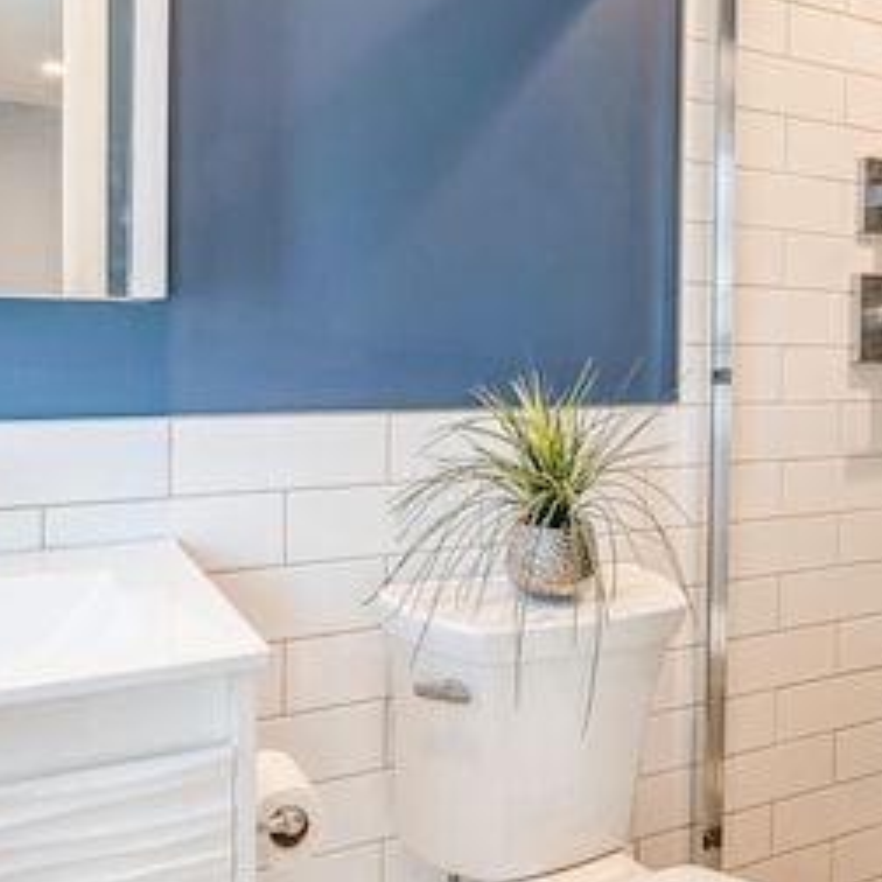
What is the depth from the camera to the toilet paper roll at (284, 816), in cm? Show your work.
Edges: (265, 747), (265, 870)
Real span across the view ~ 12.4 cm
Apparent span = 870 - 747 = 123 px
Focal length ~ 950 px
Distance from the camera = focal length * real span / apparent span = 950 * 12.4 / 123 = 95.8 cm
